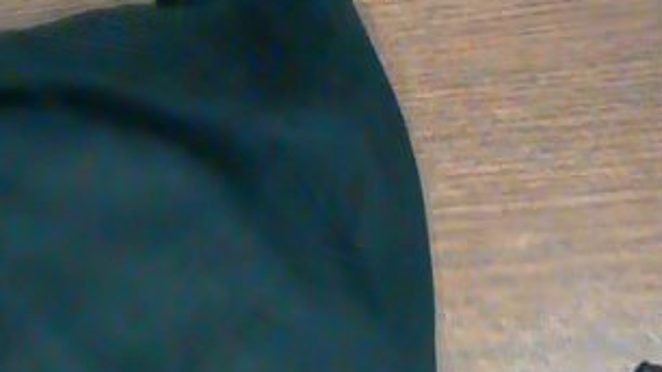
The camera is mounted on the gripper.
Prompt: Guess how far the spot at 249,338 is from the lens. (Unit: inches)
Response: Close to 9.1 inches.

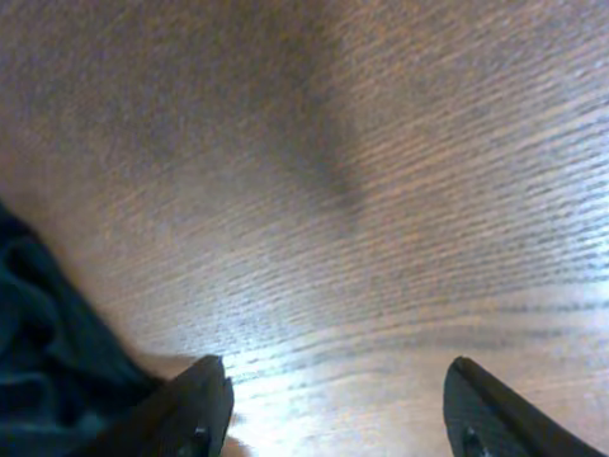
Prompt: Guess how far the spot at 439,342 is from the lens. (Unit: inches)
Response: Close to 5.7 inches.

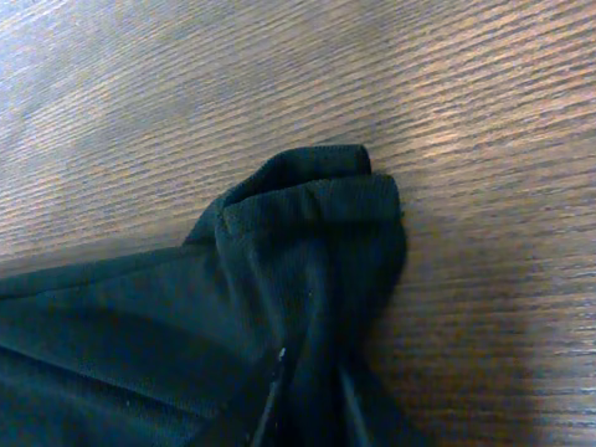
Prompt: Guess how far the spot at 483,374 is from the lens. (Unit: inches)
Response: Close to 3.4 inches.

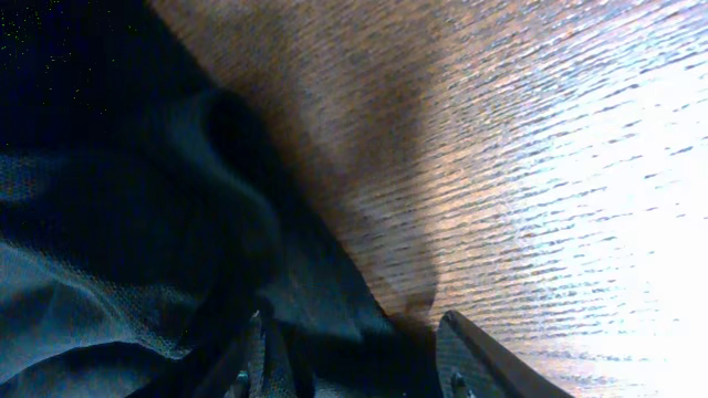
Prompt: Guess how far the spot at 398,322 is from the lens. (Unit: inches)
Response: Close to 4.4 inches.

